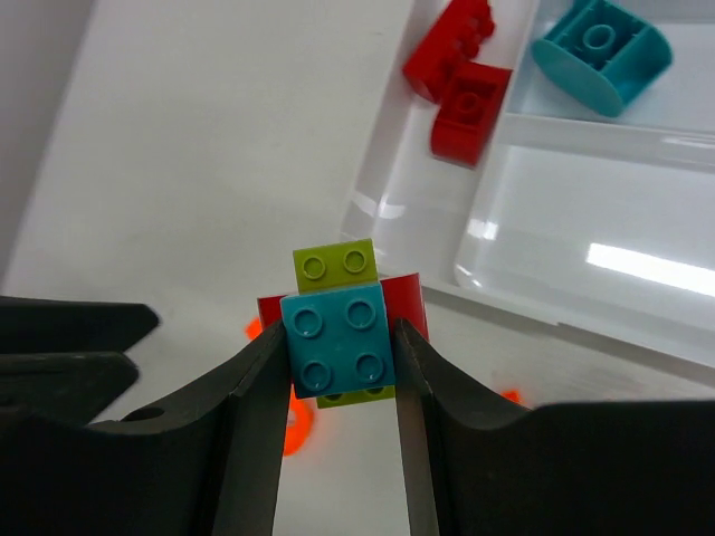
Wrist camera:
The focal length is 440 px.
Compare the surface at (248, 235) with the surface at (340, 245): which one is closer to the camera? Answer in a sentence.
Weighing the surface at (248, 235) against the surface at (340, 245) for camera distance, the nearer is the surface at (340, 245).
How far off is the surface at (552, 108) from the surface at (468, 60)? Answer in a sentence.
The surface at (468, 60) and the surface at (552, 108) are 0.06 m apart.
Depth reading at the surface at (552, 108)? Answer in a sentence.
From the look of it, the surface at (552, 108) is 0.26 m from the camera.
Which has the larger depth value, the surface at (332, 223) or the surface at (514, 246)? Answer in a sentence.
Checking the surface at (332, 223) against the surface at (514, 246), the farther from the camera turns out to be the surface at (332, 223).
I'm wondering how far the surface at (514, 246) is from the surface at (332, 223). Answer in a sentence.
The distance separating the surface at (332, 223) and the surface at (514, 246) is roughly 0.13 m.
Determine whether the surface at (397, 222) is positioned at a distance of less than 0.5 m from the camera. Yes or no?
Yes.
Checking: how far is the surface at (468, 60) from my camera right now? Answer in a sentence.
Looking through the camera, the surface at (468, 60) is about 0.28 m away.
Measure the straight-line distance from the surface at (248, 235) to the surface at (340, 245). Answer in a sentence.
The estimated distance from the surface at (340, 245) to the surface at (248, 235) is 0.21 m.
